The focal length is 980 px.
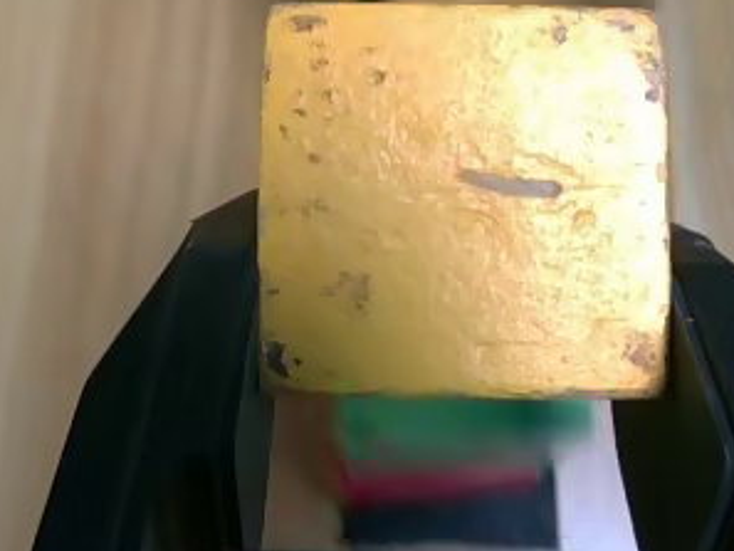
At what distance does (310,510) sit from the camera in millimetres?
229

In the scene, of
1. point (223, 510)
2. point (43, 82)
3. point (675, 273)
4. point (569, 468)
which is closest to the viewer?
point (223, 510)

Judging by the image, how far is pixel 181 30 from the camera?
0.270 meters

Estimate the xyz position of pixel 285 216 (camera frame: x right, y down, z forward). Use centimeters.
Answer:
(-0.9, -0.6, 10.3)

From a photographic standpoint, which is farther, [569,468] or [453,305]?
[569,468]

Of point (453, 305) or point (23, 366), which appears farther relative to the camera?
point (23, 366)

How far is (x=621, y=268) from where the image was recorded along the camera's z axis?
0.100 meters

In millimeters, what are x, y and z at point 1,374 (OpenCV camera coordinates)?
(-88, 24, 239)

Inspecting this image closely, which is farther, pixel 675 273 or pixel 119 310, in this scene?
pixel 119 310

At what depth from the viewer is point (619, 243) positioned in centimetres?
10.0

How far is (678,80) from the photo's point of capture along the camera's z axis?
0.263m

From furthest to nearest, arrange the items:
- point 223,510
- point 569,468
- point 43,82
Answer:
1. point 43,82
2. point 569,468
3. point 223,510

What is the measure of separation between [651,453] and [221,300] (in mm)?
48

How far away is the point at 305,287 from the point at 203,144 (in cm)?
16.4

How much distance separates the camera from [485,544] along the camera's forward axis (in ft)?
0.740

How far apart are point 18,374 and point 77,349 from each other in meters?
0.015

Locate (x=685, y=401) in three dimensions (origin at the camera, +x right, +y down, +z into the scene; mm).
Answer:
(30, 12, 94)

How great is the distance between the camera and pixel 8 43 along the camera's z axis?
0.269m

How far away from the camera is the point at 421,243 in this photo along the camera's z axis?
0.331 ft

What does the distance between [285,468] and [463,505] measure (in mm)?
42

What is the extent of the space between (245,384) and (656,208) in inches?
1.78

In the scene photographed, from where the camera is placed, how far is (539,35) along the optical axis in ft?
0.334

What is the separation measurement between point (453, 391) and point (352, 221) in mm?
20
